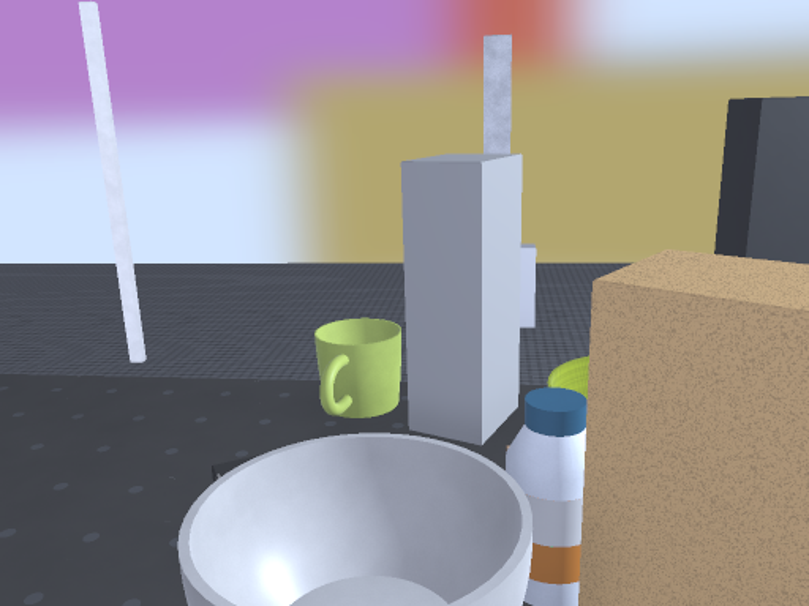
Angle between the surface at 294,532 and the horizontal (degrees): 65
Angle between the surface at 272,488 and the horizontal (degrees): 85
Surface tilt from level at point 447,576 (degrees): 49
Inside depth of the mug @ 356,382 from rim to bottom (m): 0.06
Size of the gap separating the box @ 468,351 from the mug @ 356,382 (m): 0.03
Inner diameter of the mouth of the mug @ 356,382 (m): 0.07
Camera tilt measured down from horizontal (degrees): 16
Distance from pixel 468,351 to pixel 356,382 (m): 0.11
